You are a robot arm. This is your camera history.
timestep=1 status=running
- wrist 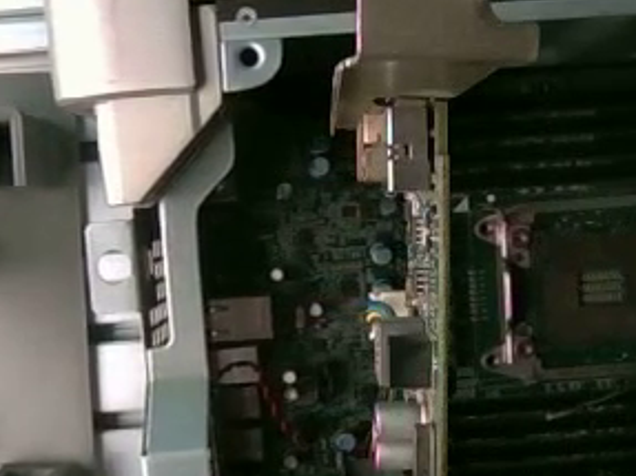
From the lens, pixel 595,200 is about 14 in away.
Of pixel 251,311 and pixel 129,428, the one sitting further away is pixel 129,428.
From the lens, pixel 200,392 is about 9 in away.
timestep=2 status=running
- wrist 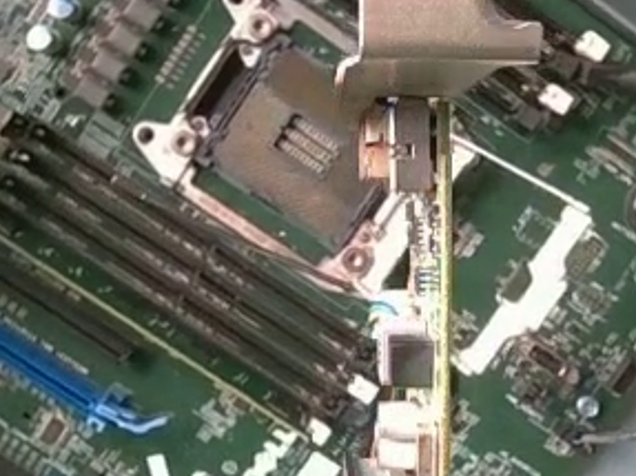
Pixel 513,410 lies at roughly 12 in from the camera.
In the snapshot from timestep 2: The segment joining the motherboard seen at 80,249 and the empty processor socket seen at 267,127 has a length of 3 in.
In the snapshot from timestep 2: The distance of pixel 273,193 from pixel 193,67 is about 2 in.
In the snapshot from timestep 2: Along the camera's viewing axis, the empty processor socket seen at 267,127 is 12 in out.
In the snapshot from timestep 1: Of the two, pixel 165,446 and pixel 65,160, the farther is pixel 65,160.
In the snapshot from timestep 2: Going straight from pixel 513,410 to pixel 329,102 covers 5 in.
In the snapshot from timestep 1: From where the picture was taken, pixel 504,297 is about 14 in away.
